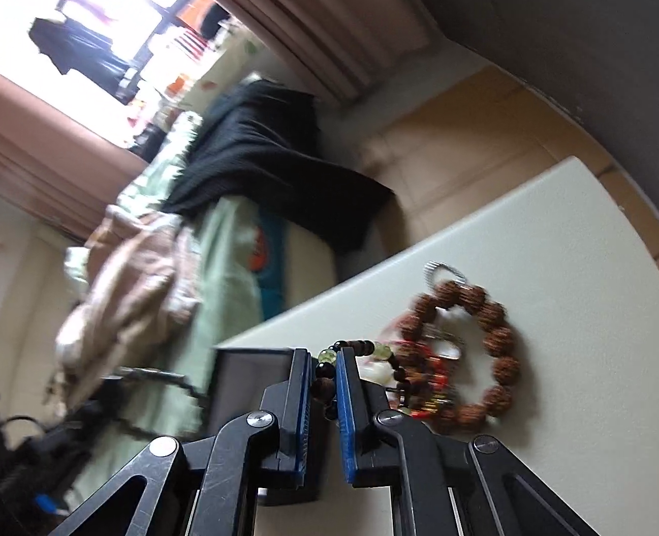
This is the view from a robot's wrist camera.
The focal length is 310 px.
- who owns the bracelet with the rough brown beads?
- Can't tell who owns it from a photo.
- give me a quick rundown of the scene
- The gripper's two jaws are closing around a dark beaded strand above a pale tabletop, with a brown beaded bracelet and some red and metallic pieces close by. Behind the table is what looks like a bed with a green cover, rumpled cloth and a dark garment on it. There are also pinkish curtains, a bright window and a tan tiled floor.
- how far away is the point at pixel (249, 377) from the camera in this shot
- 25.2 centimeters
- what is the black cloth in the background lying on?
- It's draped over the end of what looks like a bed with a light green cover.
